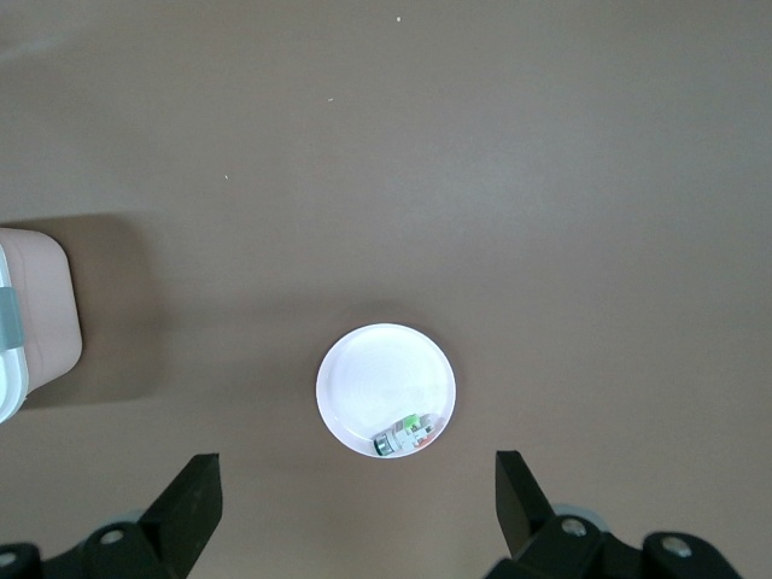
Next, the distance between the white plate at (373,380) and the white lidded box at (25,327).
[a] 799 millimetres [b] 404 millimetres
b
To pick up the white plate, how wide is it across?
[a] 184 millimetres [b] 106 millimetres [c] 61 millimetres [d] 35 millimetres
a
